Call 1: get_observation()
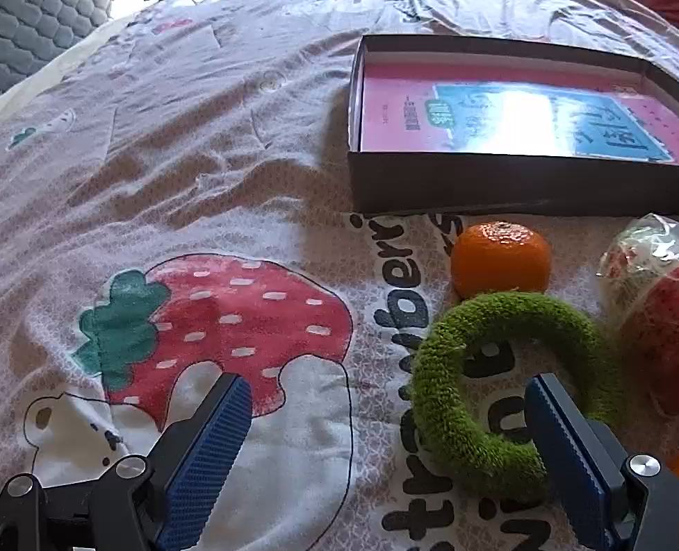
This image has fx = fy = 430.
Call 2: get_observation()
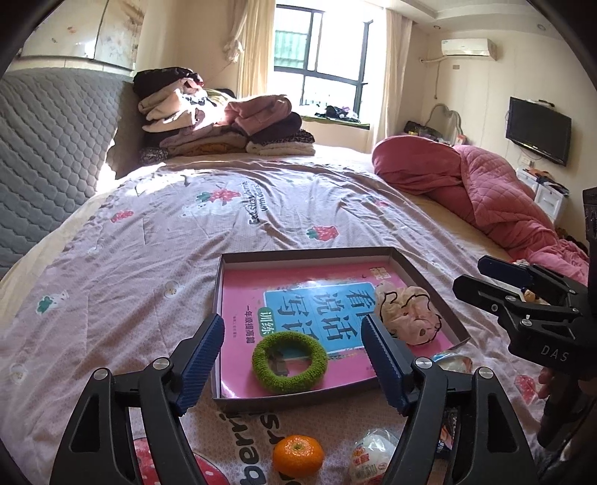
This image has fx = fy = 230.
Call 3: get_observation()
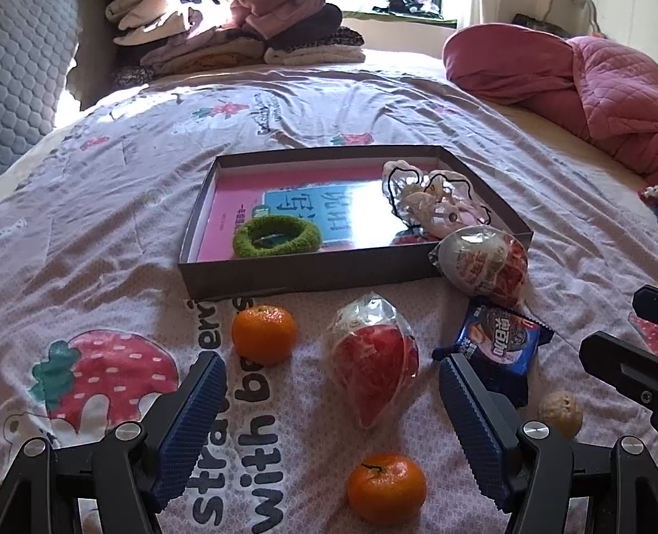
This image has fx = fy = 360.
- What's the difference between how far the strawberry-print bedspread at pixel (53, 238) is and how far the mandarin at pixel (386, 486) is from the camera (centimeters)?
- 18.2 cm.
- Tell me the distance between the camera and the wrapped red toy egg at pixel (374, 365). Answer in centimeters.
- 17.1 cm.
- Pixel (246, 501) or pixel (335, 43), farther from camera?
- Pixel (335, 43).
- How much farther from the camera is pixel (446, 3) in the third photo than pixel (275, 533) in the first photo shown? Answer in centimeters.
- 260.6 cm.
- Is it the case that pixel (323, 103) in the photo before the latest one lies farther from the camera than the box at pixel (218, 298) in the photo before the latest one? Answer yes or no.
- Yes.
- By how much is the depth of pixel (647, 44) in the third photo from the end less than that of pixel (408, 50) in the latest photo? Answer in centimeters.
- 214.3 cm.
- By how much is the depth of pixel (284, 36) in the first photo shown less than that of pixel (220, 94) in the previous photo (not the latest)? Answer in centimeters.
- 98.3 cm.
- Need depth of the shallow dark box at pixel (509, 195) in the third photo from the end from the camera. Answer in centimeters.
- 20.1 cm.
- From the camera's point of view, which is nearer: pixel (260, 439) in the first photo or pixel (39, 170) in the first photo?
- Pixel (260, 439) in the first photo.
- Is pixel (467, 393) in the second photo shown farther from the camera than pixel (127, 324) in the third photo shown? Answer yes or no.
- No.
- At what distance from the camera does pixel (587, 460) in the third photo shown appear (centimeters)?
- 6.0 cm.
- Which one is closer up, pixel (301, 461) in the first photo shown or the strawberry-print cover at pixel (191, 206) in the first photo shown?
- Pixel (301, 461) in the first photo shown.
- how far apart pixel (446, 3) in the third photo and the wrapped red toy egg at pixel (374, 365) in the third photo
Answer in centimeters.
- 388.6 cm.
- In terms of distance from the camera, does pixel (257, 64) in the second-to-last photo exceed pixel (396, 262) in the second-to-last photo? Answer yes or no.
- Yes.
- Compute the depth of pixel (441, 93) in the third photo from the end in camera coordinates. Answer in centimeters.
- 31.4 cm.
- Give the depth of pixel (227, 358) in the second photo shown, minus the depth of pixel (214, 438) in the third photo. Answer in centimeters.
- 4.4 cm.
